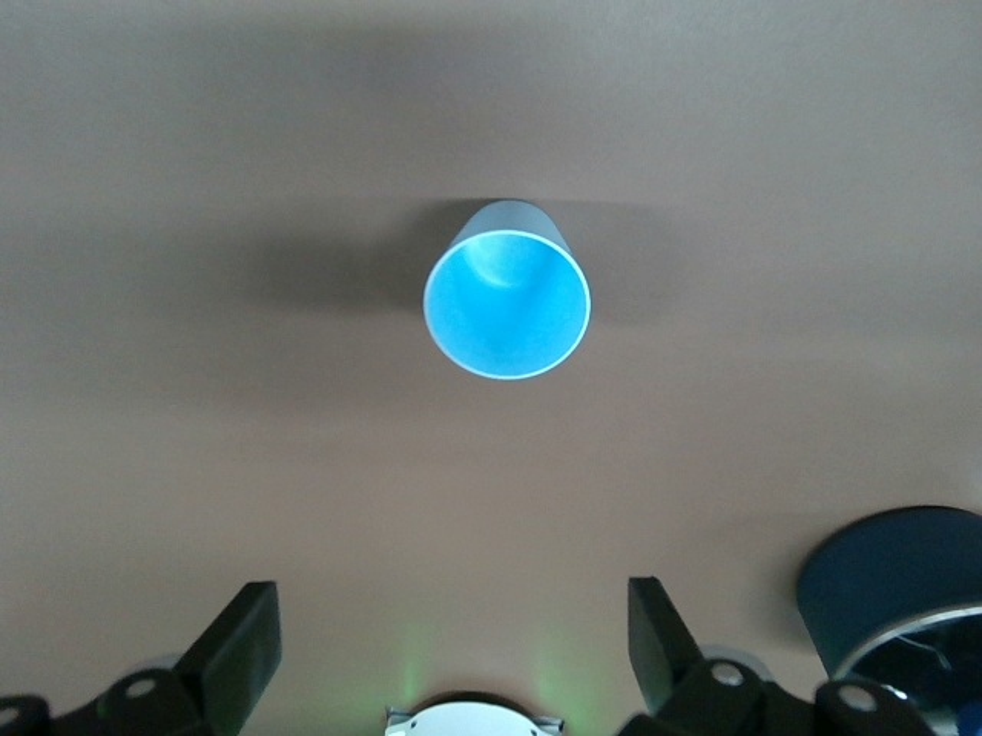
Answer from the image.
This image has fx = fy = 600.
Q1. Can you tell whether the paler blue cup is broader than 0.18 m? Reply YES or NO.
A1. NO

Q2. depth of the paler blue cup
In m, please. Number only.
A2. 0.358

